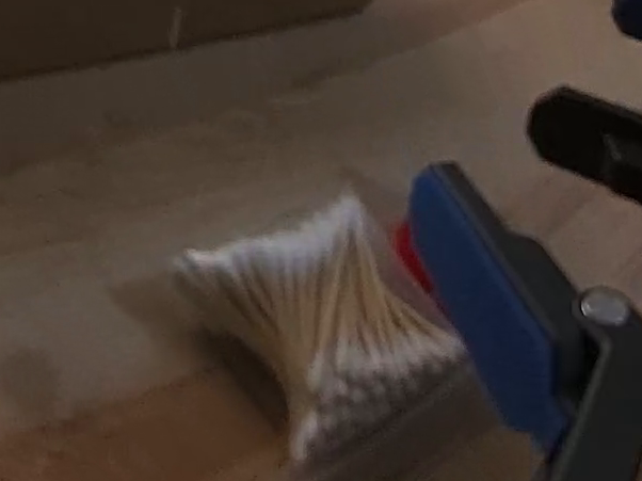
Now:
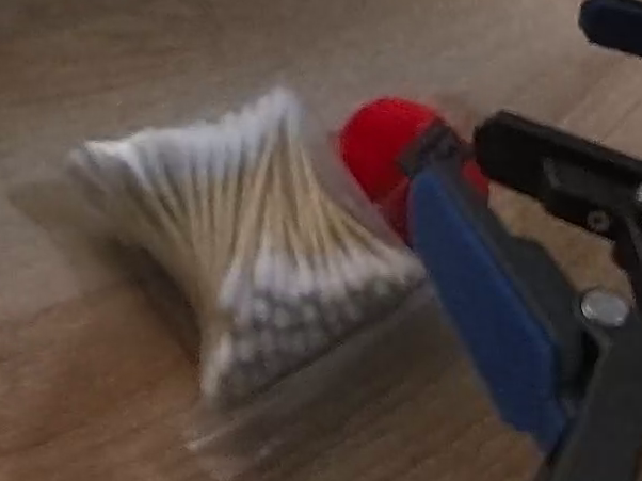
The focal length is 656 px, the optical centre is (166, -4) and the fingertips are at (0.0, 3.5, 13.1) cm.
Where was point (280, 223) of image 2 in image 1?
[354, 315]
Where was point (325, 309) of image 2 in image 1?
[392, 385]
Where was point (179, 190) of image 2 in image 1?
[269, 291]
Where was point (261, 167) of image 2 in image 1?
[337, 268]
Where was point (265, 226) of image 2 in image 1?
[341, 318]
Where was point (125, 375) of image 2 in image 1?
[221, 446]
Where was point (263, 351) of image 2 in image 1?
[343, 422]
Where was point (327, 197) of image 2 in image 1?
[390, 291]
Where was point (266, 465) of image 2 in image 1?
out of view
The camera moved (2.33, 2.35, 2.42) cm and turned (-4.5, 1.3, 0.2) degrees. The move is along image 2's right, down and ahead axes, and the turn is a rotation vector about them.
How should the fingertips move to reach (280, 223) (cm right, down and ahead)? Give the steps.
Match in image 1: (354, 315)
Lens distortion: too large to triangulate
Depth by eye ≈ 15.4 cm
Right of the camera ≈ 2.8 cm
Down from the camera ≈ 5.6 cm
From the fingertips = (right, down, depth) - fingertips = (2.8, 5.6, 15.4) - (0.0, 3.5, 13.1) = (2.8, 2.1, 2.3) cm
Between the fingers? no
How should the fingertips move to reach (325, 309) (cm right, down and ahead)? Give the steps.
Match in image 1: (392, 385)
Lens distortion: too large to triangulate
Depth by eye ≈ 14.2 cm
Right of the camera ≈ 3.8 cm
Down from the camera ≈ 7.6 cm
From the fingertips = (right, down, depth) - fingertips = (3.8, 7.6, 14.2) - (0.0, 3.5, 13.1) = (3.8, 4.1, 1.1) cm
Between the fingers? no
